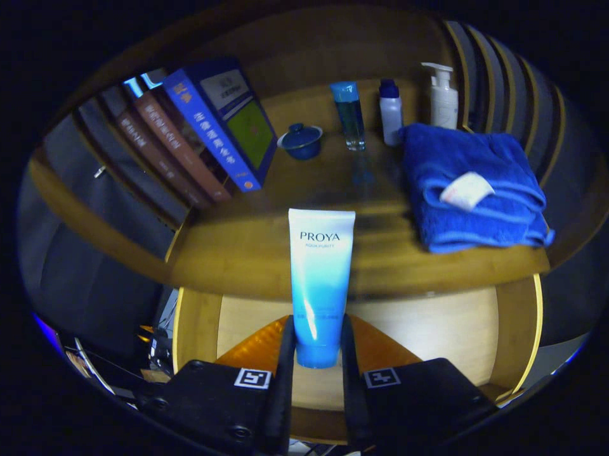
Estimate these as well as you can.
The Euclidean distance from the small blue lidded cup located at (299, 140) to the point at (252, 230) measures 16 cm.
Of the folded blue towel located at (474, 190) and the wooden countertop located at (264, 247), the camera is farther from the wooden countertop.
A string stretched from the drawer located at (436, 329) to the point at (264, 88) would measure 49 cm.
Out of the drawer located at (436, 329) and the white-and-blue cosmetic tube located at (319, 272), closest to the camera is the white-and-blue cosmetic tube.
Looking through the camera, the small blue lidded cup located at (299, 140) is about 28 cm away.
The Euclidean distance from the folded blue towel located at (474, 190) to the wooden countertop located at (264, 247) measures 22 cm.
